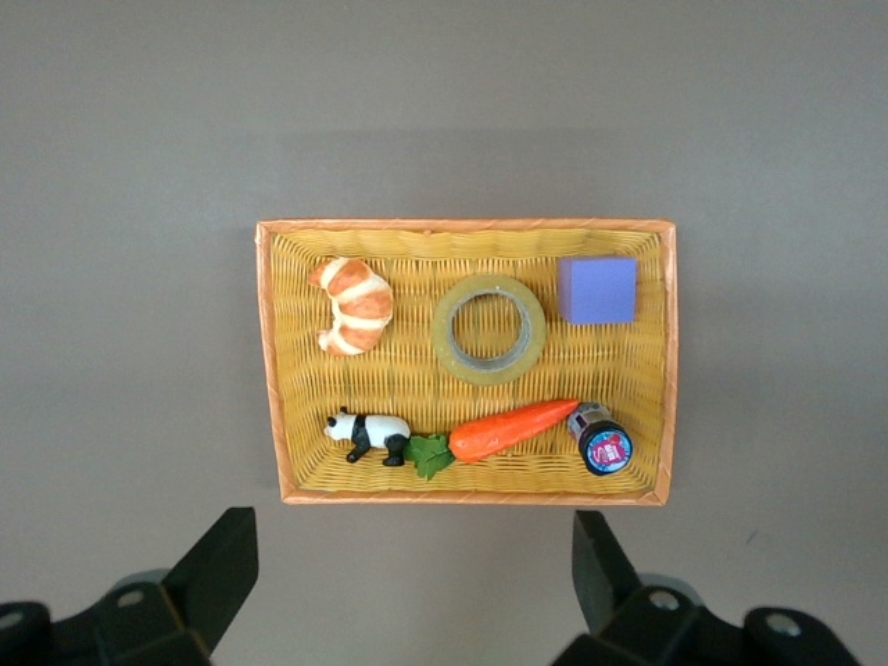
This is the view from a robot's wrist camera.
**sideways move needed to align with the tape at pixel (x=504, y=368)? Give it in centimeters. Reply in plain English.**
The lateral offset of the tape at pixel (x=504, y=368) from the gripper fingertips is 6.5 centimeters to the right.

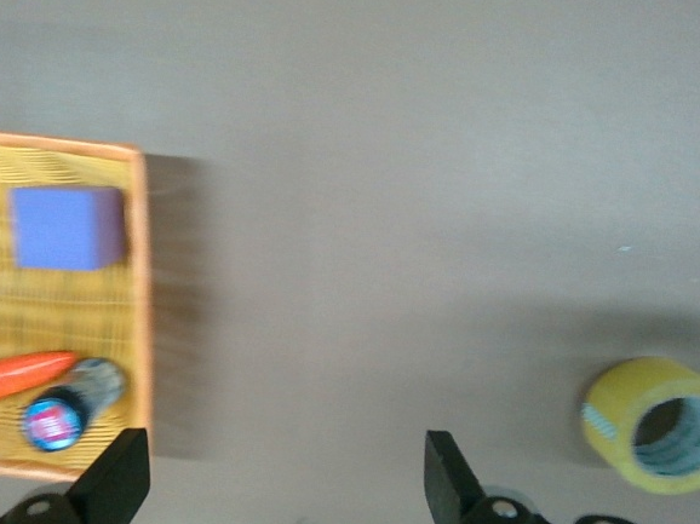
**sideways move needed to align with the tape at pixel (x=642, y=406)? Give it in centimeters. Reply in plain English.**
The lateral offset of the tape at pixel (x=642, y=406) from the gripper fingertips is 26.9 centimeters to the right.

